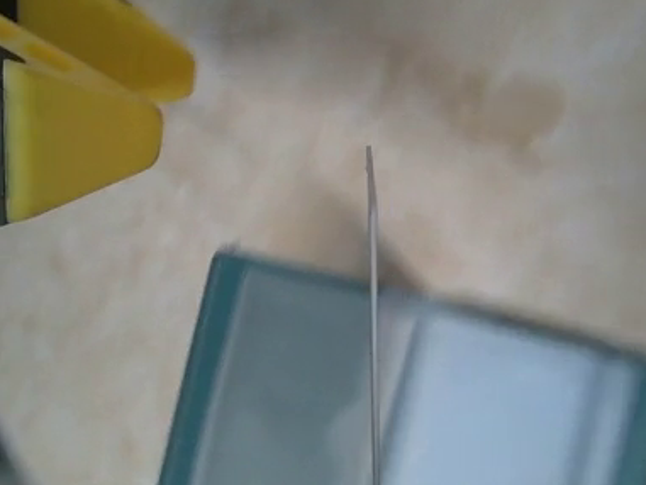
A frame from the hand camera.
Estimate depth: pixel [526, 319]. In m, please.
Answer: approx. 0.208m
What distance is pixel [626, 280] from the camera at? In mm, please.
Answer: approx. 191mm
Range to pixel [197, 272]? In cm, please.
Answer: approx. 30.2cm
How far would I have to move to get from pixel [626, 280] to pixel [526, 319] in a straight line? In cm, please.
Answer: approx. 3.3cm
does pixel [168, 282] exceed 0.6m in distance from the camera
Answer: no
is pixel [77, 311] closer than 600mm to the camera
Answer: yes
